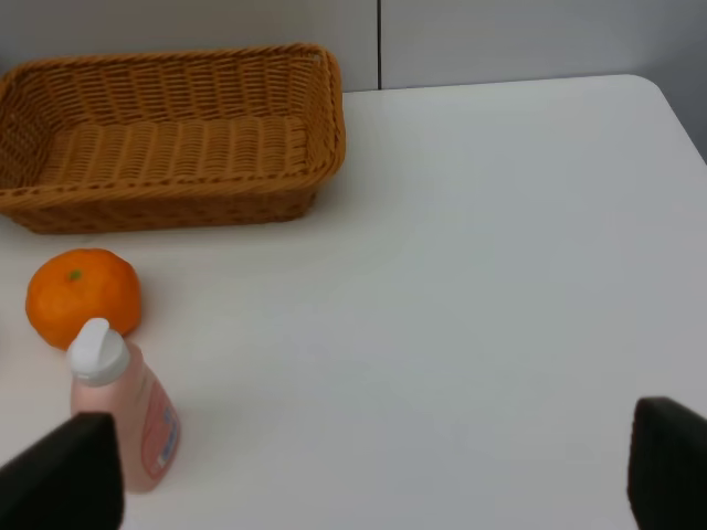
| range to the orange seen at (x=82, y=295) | 441 millimetres. |
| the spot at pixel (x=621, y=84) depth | 648 millimetres. |
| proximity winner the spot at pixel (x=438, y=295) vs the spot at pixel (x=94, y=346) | The spot at pixel (x=94, y=346). |
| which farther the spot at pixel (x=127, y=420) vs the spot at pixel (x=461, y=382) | The spot at pixel (x=461, y=382). |
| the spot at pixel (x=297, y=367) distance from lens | 446 millimetres. |
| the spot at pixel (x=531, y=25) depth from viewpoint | 620 millimetres. |
